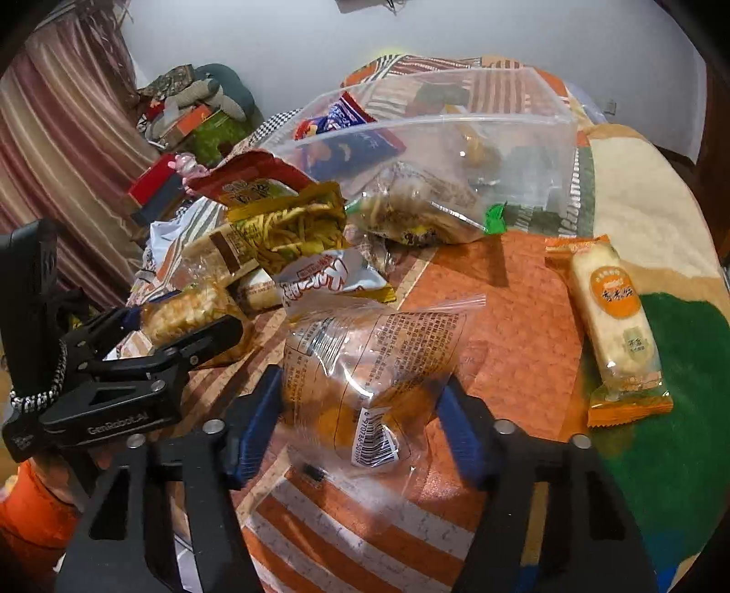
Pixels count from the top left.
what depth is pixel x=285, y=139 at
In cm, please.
24.1
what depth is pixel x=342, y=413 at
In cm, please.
9.0
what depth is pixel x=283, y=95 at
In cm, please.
129.9
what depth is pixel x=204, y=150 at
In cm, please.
121.6
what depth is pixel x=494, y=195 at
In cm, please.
16.3
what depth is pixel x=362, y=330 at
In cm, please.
9.7
